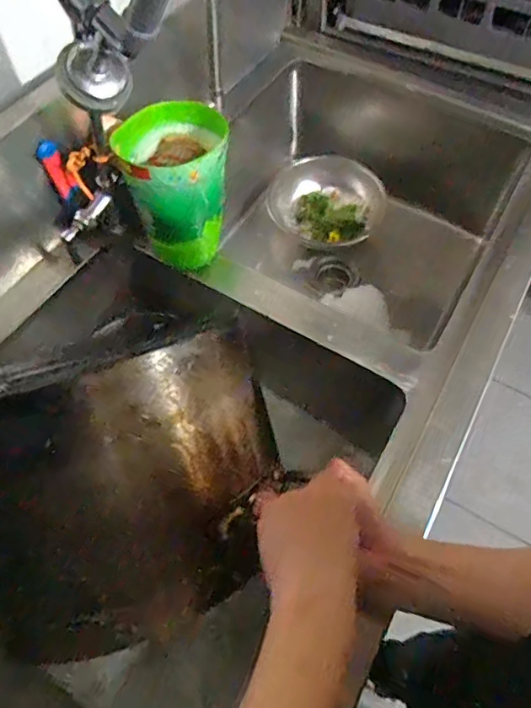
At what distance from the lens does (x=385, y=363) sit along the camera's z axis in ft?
2.211

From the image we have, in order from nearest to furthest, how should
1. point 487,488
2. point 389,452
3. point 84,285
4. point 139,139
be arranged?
point 389,452 → point 139,139 → point 84,285 → point 487,488

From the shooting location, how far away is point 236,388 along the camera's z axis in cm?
48.3

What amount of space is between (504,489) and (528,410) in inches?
9.28

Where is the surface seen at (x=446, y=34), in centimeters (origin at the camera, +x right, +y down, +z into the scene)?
(35.8, -63.4, 95.1)

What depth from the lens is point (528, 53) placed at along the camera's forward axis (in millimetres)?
942

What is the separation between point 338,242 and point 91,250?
526mm

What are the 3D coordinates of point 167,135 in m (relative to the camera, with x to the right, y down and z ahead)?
(-0.140, -0.312, 0.708)

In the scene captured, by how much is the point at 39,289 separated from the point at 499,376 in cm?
123.5

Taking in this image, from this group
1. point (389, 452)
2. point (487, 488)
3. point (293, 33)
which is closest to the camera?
point (389, 452)

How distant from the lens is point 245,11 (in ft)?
3.245

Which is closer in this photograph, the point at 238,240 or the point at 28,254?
the point at 28,254

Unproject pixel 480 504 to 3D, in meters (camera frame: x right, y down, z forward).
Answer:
(0.539, 0.372, 1.323)

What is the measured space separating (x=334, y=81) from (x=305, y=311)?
598mm

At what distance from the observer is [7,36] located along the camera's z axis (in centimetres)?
69.8

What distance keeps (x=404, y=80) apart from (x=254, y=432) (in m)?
0.779

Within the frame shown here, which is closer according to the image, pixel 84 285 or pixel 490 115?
pixel 84 285

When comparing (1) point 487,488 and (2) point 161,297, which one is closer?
(2) point 161,297

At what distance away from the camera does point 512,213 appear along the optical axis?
104.5 cm

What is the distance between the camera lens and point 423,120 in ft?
3.293

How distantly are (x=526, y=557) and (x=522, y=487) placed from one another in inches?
39.63

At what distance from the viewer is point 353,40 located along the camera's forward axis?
39.18 inches

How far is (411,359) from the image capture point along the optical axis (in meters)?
0.678
